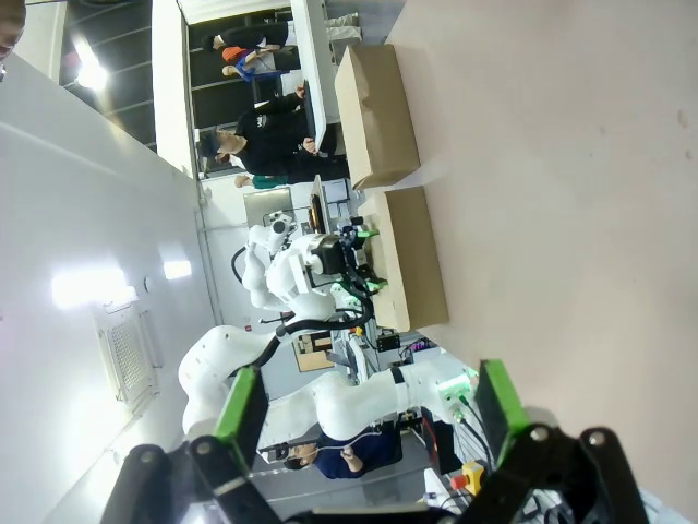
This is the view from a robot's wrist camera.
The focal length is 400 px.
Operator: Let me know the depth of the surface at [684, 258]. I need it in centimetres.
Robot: Depth: 19.1cm.
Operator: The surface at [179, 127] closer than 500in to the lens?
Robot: yes
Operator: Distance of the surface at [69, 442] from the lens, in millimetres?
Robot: Depth: 1734mm.
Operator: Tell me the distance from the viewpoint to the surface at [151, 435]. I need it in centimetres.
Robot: The depth is 284.8cm.
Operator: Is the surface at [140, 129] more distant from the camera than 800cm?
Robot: no
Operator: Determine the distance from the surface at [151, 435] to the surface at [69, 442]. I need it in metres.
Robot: About 1.181m apart.
